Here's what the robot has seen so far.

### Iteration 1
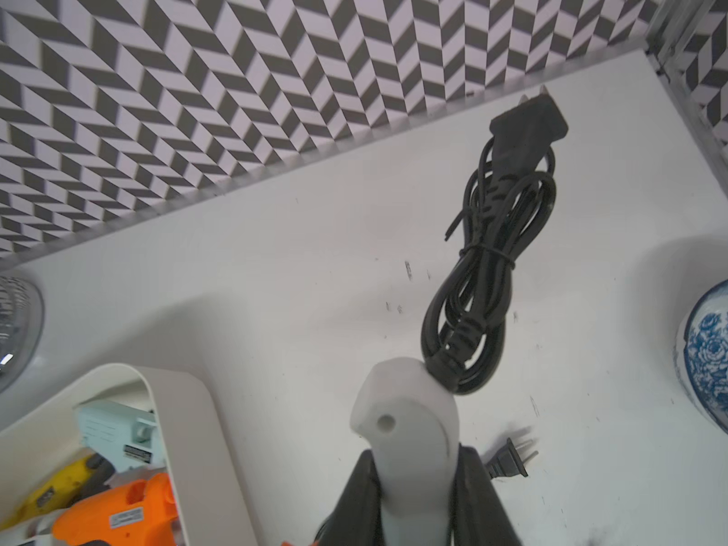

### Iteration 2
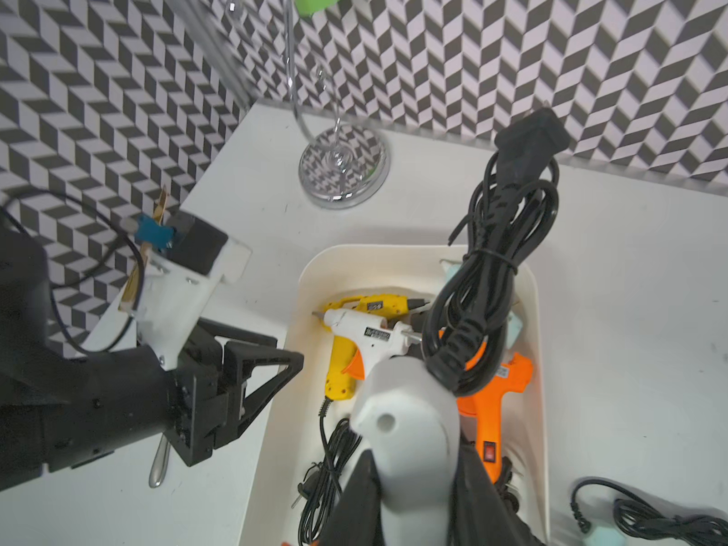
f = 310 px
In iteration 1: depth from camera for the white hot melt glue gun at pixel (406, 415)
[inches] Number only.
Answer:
2.7
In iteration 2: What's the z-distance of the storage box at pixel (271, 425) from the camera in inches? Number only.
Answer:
12.4
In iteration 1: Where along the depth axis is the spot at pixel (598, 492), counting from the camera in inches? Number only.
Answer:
9.2
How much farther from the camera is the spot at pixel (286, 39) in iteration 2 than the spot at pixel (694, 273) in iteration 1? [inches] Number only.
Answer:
5.8
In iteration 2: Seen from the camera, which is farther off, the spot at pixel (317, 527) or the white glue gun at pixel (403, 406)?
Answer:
spot at pixel (317, 527)
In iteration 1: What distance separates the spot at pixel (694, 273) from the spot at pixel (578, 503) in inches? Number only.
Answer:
8.5
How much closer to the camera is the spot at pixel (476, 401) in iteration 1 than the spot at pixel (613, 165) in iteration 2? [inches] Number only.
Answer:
5.1
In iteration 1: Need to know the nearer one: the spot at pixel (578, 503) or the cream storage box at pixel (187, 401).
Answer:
spot at pixel (578, 503)
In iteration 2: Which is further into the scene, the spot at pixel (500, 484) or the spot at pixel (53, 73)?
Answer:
spot at pixel (53, 73)
